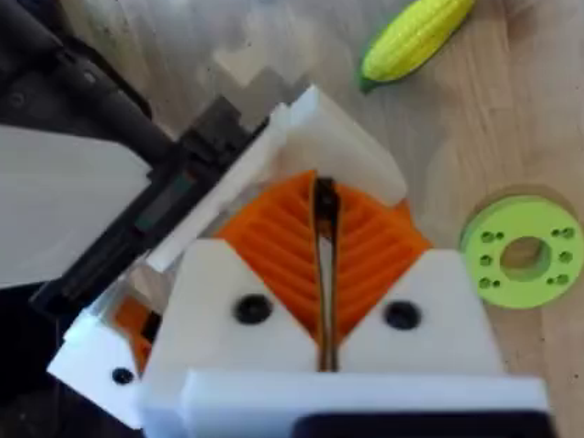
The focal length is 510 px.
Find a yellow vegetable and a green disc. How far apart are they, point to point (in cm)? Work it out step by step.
Yellow vegetable: at (413, 37), depth ≈ 31.9 cm
Green disc: at (520, 287), depth ≈ 38.9 cm
Gap in the image plane ≈ 19.3 cm
Depth gap = 38.9 - 31.9 = 7.0 cm
Total distance = √(gap in the image plane² + depth gap²) = √(19.3² + 7.0²) = 20.5 cm
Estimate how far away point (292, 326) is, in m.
0.134
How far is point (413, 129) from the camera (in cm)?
37.1
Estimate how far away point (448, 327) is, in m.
0.135
